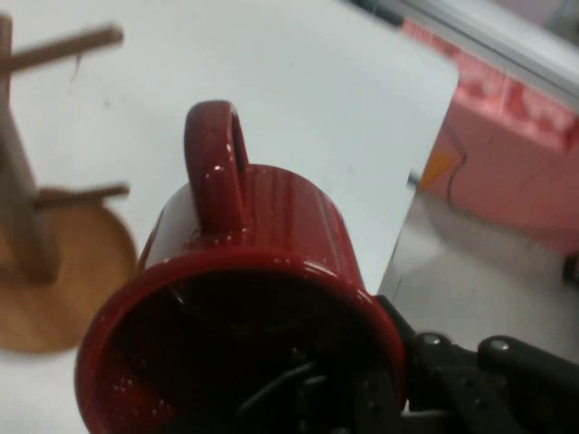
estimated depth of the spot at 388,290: 121 cm
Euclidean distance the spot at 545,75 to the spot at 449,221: 49 cm
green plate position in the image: Not in the image
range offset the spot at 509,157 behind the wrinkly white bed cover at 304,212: No wrinkly white bed cover in this image
